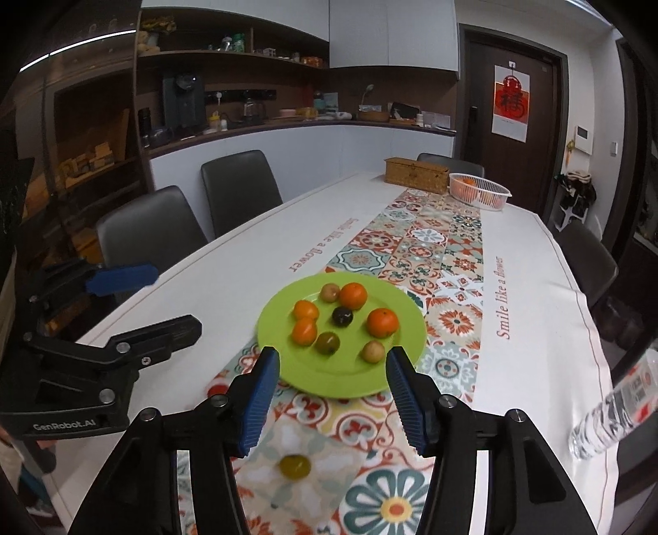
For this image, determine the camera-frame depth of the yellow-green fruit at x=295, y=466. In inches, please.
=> 7
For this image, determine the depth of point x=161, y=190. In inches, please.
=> 28
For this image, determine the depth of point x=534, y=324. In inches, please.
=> 13
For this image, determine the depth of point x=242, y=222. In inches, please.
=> 42
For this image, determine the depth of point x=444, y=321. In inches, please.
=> 14
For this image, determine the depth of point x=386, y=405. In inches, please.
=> 10
